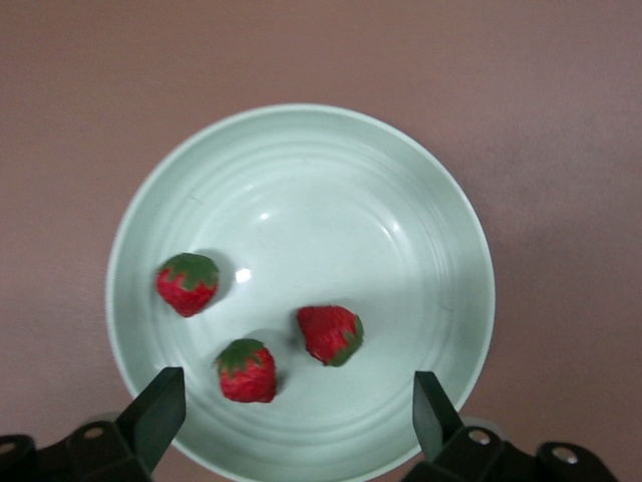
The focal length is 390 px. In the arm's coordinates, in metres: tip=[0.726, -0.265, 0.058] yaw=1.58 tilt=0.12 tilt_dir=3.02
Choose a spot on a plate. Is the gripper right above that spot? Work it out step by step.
Plate: pixel (315, 205)
Where the gripper would land: (304, 357)
Error right in the image ≈ 0.008 m
Error up in the image ≈ 0.087 m
Image right, in the arm's axes = (cos(yaw), sin(yaw)) = (cos(1.58), sin(1.58)) = (-0.009, 1.000)
Image up, in the arm's axes = (-sin(yaw), cos(yaw)) = (-1.000, -0.009)
Move = error right × image right + error up × image up = 0.008 × (-0.009, 1.000) + 0.087 × (-1.000, -0.009) = (-0.087, 0.007) m
Goal = tip + move = (0.726, -0.265) + (-0.087, 0.007) = (0.639, -0.258) m
Distance to move = √((-0.087)² + 0.007²) = 0.087 m
Lined up (within 0.02 m)? 0.087 ≥ 0.02, so no
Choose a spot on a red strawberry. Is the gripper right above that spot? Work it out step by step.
Red strawberry: pixel (331, 328)
Where the gripper would land: (304, 357)
Error right in the image ≈ 0.015 m
Error up in the image ≈ 0.021 m
Image right, in the arm's axes = (cos(yaw), sin(yaw)) = (cos(1.58), sin(1.58)) = (-0.009, 1.000)
Image up, in the arm's axes = (-sin(yaw), cos(yaw)) = (-1.000, -0.009)
Move = error right × image right + error up × image up = 0.015 × (-0.009, 1.000) + 0.021 × (-1.000, -0.009) = (-0.021, 0.015) m
Goal = tip + move = (0.726, -0.265) + (-0.021, 0.015) = (0.705, -0.250) m
Distance to move = √((-0.021)² + 0.015²) = 0.026 m
Lined up (within 0.02 m)? 0.026 ≥ 0.02, so no
